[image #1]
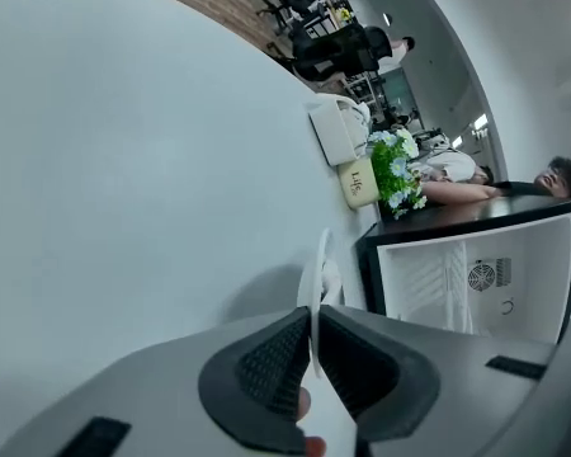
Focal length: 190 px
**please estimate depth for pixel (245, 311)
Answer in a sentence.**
I'd say 172 millimeters.

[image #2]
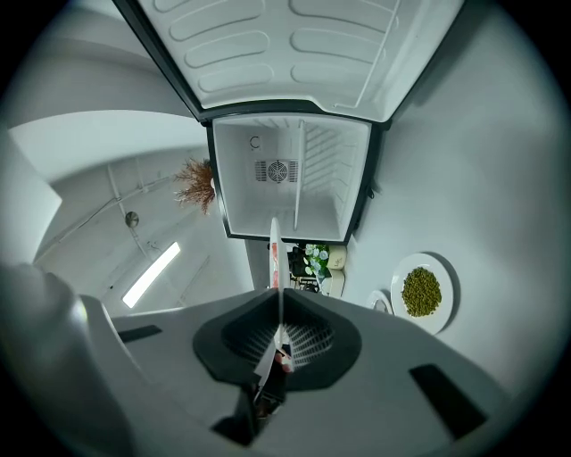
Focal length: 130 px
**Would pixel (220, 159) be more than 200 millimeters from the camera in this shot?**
yes

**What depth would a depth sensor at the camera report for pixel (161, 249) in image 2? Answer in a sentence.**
Pixel (161, 249) in image 2 sits about 1914 millimeters away.

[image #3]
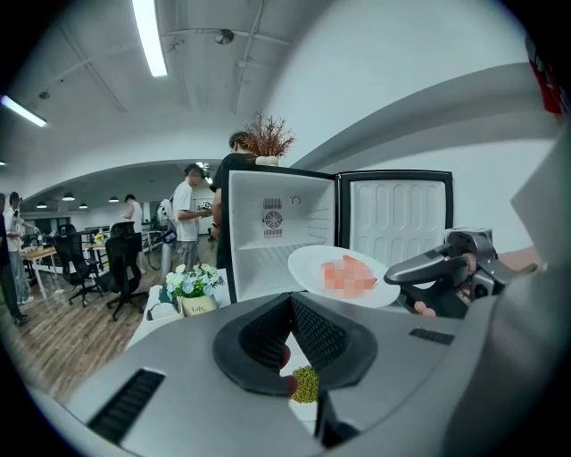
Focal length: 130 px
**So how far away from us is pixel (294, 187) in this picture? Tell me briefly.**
607 millimeters or so.

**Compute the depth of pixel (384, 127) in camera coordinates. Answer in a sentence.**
It's 448 millimeters away.

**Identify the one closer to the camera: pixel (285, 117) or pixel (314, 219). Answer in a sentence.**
It looks like pixel (314, 219) is nearer.

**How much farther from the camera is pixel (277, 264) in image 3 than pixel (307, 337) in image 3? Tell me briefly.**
581 millimeters more distance.

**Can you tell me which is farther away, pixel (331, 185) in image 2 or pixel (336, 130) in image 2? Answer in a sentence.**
I'd go with pixel (331, 185) in image 2.

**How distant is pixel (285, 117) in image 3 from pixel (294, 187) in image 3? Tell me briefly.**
About 995 millimeters.

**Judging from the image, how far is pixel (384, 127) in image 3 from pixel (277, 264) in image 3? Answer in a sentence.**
My estimate is 833 millimeters.

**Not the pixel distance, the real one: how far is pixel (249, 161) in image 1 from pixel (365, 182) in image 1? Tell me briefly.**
Just about 276 millimeters.

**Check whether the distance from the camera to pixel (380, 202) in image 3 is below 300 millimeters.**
no

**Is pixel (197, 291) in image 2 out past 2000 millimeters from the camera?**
yes

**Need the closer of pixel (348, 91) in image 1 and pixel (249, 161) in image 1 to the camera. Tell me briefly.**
Looks like pixel (249, 161) in image 1.

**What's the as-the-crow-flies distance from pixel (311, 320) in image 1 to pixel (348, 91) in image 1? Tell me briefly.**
About 4808 millimeters.

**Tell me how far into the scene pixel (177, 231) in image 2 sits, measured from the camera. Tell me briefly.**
About 2374 millimeters.

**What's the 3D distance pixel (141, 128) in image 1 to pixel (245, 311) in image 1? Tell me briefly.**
Close to 174 millimeters.

